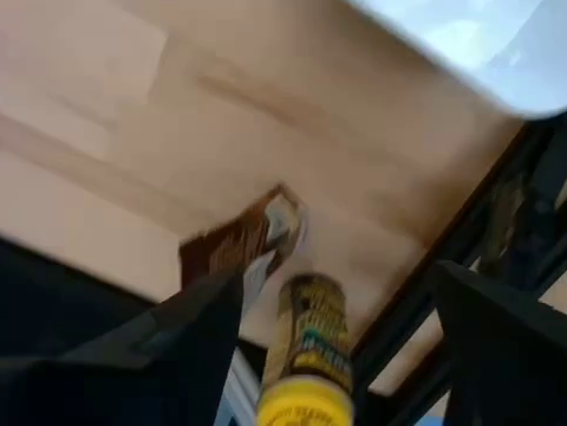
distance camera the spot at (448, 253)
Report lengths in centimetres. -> Approximately 24.7 centimeters.
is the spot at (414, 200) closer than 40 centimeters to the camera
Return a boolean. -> true
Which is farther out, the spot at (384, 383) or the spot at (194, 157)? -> The farther one is the spot at (384, 383).
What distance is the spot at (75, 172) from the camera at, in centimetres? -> I'd say 26.5 centimeters.
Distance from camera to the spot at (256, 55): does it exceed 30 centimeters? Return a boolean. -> false
